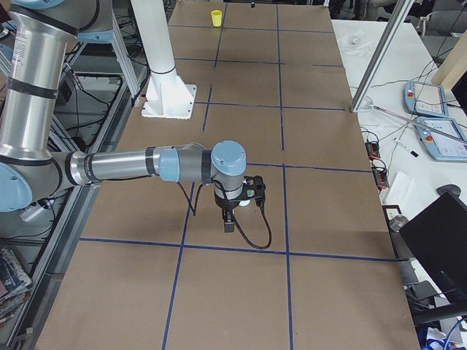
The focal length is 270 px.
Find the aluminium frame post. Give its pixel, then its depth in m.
(400, 12), 1.016 m
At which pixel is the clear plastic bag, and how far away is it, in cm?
(354, 44), 196.0 cm
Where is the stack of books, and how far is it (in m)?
(14, 282), 1.522 m
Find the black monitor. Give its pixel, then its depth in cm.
(438, 235), 82.2 cm
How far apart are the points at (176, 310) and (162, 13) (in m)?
1.12
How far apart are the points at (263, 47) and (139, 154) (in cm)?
141.3
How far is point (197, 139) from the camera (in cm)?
133.7
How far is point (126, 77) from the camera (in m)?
1.34
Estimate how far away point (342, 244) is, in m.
1.03
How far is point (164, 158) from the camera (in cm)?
59.0
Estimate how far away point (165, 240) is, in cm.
103.4
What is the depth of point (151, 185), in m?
1.18
